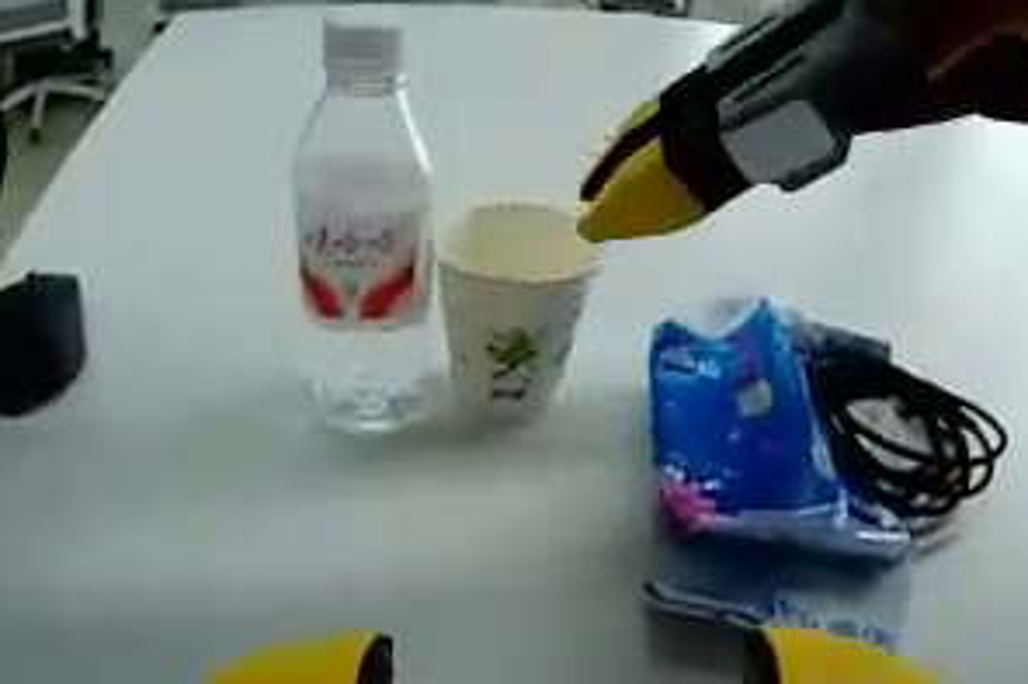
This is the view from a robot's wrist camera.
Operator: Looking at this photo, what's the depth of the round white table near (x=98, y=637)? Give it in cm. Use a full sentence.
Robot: The estimated depth of the round white table near (x=98, y=637) from the camera is 20.4 centimetres.
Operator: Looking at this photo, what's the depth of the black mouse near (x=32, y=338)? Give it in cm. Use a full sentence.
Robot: The estimated depth of the black mouse near (x=32, y=338) from the camera is 28.6 centimetres.
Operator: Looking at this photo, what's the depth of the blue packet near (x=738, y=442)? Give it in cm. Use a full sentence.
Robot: The estimated depth of the blue packet near (x=738, y=442) from the camera is 30.7 centimetres.
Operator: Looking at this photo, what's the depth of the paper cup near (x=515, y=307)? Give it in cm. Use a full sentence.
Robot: The estimated depth of the paper cup near (x=515, y=307) from the camera is 29.0 centimetres.
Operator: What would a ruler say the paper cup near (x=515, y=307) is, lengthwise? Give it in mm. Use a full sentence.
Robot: The actual length of the paper cup near (x=515, y=307) is close to 99 millimetres.
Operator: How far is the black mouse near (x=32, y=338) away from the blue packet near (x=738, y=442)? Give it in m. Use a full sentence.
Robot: A string stretched from the black mouse near (x=32, y=338) to the blue packet near (x=738, y=442) would measure 0.335 metres.
